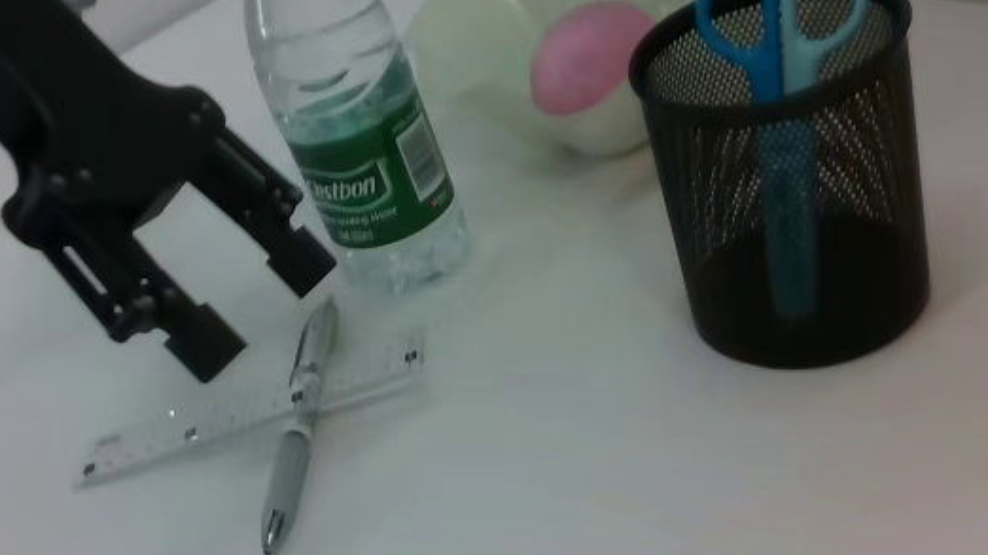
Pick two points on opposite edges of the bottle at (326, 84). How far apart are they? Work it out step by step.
True span ≈ 5.9 cm
Edge pixels: (268, 110), (404, 51)
Apparent span = √((404 - 268)² + (110 - 51)²) = 148 px
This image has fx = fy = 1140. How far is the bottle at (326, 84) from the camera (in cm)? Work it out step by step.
Depth = focal length × true span / apparent span = 1140 × 5.9 / 148 = 45.4 cm
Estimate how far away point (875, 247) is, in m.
0.36
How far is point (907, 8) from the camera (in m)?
0.33
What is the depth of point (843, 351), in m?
0.38
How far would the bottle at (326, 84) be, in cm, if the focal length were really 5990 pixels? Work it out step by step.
Depth = focal length × true span / apparent span = 5990 × 5.9 / 148 = 238.8 cm
